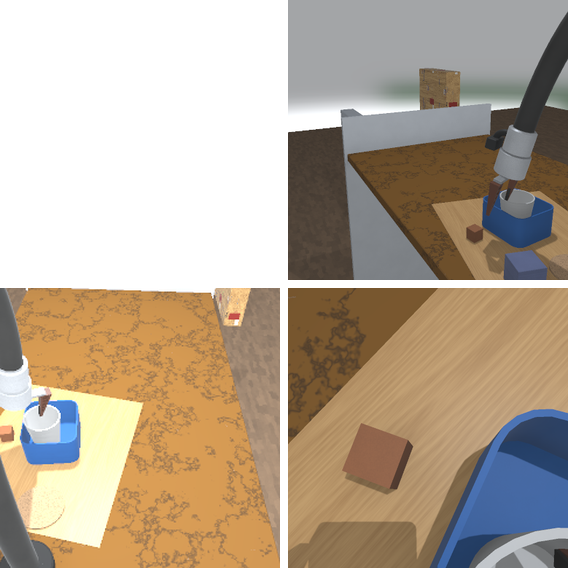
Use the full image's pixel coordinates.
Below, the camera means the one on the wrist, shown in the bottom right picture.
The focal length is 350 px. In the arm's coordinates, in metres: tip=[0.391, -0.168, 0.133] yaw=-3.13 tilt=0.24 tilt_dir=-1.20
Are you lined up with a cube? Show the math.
Cube: at (378, 456)
Where the gripper would land: (429, 530)
Error right in the image ≈ -0.026 m
Error up in the image ≈ 0.037 m
Image right, in the arm's axes = (cos(yaw), sin(yaw)) = (cos(-3.13), sin(-3.13)) = (-1.000, -0.012)
Image up, in the arm's axes = (-sin(yaw), cos(yaw)) = (0.012, -1.000)
Move = error right × image right + error up × image up = -0.026 × (-1.000, -0.012) + 0.037 × (0.012, -1.000) = (0.026, -0.037) m
Target = tip + move = (0.391, -0.168) + (0.026, -0.037) = (0.417, -0.205) m
Length of the move = √(0.026² + (-0.037)²) = 0.045 m
Lined up (within 0.02 m)? 0.045 ≥ 0.02, so no
